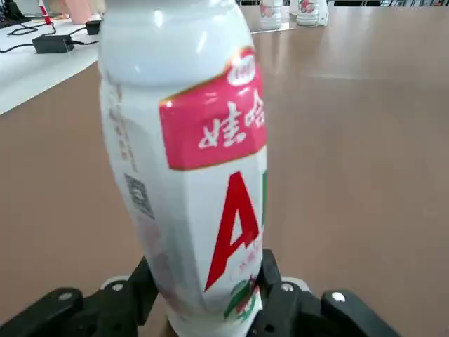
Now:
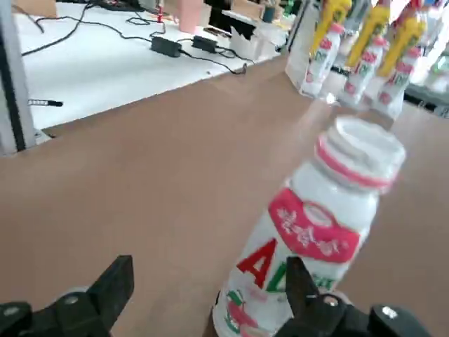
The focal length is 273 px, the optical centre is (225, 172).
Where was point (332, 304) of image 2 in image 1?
on the gripper
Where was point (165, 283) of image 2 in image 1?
hidden
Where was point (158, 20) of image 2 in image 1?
[47, 22]
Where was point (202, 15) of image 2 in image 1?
[95, 1]
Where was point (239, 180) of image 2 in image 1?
hidden
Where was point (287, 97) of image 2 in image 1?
hidden
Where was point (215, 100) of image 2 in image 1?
hidden
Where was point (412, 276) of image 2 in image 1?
[366, 172]
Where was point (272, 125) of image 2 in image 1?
hidden
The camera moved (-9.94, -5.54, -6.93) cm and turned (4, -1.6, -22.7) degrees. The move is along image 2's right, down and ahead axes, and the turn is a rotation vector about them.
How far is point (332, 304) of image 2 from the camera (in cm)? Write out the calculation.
Match in image 1: it moves with the camera, so can't triangulate
Depth ~ 9.4 cm
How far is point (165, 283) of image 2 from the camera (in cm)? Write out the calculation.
Match in image 1: hidden, so can't triangulate
Depth ~ 25.2 cm
